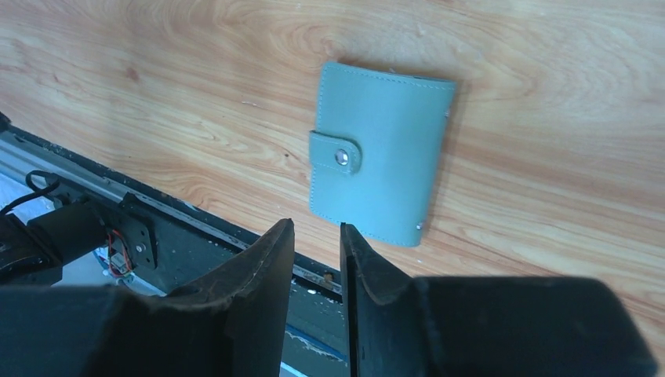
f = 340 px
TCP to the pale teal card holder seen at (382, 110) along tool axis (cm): 6.8
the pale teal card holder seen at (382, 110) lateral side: right
